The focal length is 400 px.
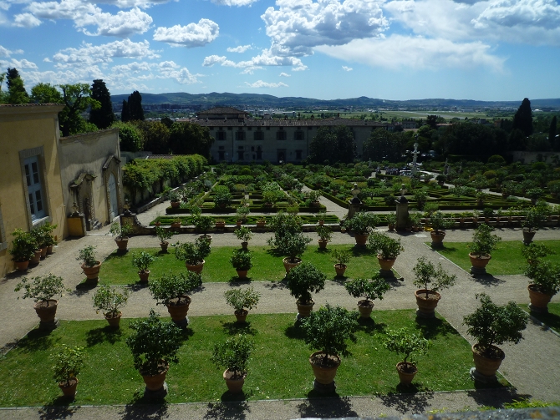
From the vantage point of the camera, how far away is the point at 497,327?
9.88 meters

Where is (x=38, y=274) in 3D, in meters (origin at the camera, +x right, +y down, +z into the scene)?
(-10.23, 2.73, 17.17)

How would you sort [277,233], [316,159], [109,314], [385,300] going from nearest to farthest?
[109,314], [385,300], [277,233], [316,159]

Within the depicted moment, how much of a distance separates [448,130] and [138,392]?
7043 centimetres

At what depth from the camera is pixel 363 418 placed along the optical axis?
2455mm

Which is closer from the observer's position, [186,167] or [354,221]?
[354,221]

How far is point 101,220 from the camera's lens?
1049 inches

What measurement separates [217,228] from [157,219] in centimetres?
462

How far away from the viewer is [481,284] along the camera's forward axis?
1639 centimetres

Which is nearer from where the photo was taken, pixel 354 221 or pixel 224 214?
pixel 354 221

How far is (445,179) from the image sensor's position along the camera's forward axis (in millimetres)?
46344

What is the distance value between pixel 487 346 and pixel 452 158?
2315 inches

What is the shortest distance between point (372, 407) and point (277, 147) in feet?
209

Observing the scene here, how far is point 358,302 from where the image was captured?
14.0 meters

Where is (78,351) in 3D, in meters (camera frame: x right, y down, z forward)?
(-4.67, 3.30, 9.41)

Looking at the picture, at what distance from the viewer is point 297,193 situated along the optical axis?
3578cm

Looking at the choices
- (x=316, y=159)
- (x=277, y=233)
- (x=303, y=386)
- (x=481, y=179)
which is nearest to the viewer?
(x=303, y=386)

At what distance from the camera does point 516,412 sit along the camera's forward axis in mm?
2219

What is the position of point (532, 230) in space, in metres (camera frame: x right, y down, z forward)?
(14.20, 1.17, 22.75)

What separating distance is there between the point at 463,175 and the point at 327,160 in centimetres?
2014

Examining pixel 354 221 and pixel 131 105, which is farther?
pixel 131 105

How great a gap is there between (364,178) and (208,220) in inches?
1158

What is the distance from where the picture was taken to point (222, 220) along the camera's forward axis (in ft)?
82.3
